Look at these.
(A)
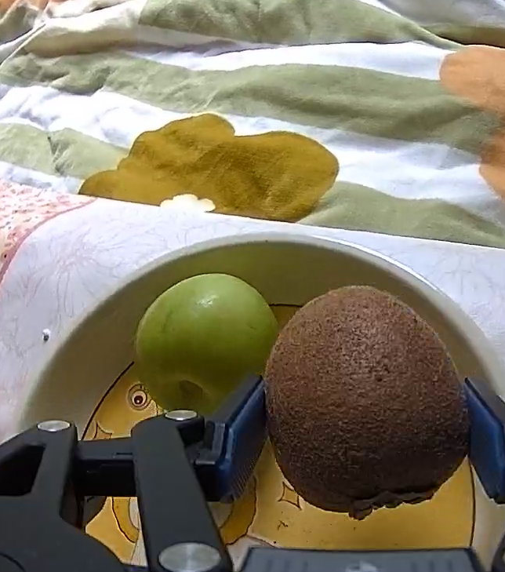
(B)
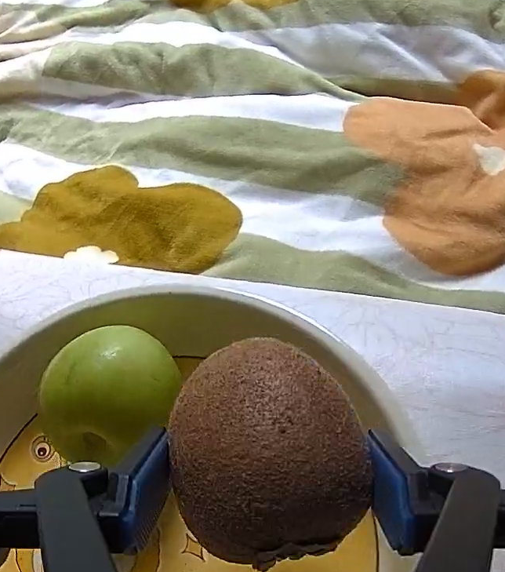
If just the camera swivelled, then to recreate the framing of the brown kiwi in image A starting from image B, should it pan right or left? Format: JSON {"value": "left"}
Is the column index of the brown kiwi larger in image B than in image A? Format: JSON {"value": "no"}
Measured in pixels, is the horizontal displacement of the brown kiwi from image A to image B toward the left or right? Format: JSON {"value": "left"}
